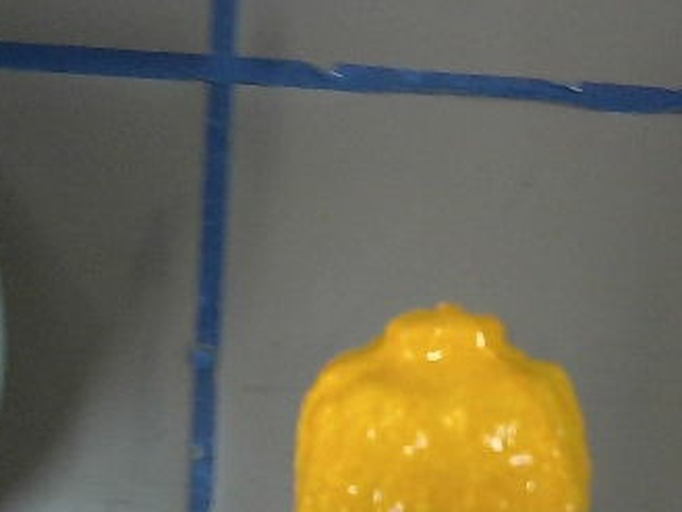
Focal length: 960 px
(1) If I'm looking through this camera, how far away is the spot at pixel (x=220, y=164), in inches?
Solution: 14.3
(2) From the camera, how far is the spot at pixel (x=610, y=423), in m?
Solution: 0.356
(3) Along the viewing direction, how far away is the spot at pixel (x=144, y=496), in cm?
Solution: 37.2
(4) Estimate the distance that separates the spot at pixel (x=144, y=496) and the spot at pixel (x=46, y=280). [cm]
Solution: 9.2
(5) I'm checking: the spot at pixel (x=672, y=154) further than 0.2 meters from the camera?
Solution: yes
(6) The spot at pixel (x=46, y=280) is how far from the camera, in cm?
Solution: 37.1
